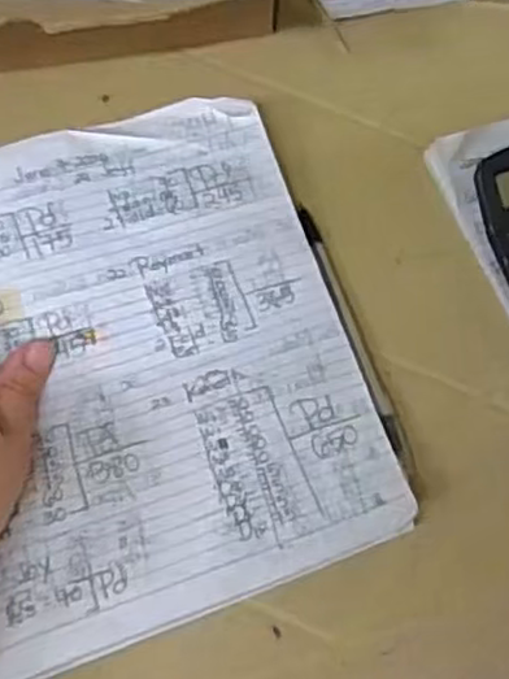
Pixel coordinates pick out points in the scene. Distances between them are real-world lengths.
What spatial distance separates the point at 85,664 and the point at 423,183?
0.949 ft

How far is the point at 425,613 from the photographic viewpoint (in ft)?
1.251

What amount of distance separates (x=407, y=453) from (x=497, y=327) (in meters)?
0.085

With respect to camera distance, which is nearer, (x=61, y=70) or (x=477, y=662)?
(x=477, y=662)

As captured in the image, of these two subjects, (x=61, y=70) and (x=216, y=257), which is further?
(x=61, y=70)

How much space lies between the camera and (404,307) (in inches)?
17.08

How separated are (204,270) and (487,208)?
0.480 ft

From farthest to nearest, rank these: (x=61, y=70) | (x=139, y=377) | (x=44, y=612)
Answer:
(x=61, y=70), (x=139, y=377), (x=44, y=612)

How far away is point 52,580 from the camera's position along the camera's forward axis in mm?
371

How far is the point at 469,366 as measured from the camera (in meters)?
0.417

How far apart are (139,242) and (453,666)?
0.247 meters

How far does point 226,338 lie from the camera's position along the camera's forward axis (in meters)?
0.417

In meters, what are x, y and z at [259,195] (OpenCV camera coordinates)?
(0.003, -0.075, 0.442)

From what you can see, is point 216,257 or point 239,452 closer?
point 239,452

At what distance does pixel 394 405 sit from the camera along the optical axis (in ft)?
1.338

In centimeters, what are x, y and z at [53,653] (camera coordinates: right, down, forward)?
(-7.7, 12.3, 36.2)

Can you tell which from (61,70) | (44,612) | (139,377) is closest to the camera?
(44,612)

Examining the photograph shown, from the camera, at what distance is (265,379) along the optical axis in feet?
1.337

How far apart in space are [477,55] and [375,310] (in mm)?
184

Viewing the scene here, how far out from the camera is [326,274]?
43.2 cm

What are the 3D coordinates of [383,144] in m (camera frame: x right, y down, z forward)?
(0.074, -0.112, 0.476)

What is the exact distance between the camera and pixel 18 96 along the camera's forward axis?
0.472m

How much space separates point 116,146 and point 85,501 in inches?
7.16
